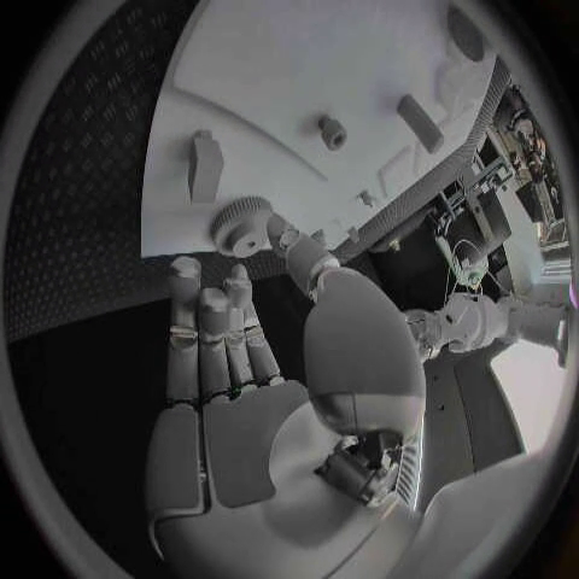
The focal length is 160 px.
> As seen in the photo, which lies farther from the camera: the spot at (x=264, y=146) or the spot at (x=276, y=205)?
the spot at (x=276, y=205)
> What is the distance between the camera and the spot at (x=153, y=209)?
~3.1 inches
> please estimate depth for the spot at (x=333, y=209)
~8.3 inches
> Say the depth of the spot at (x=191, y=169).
~2.5 inches
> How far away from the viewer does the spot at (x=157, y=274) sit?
~5.4 inches
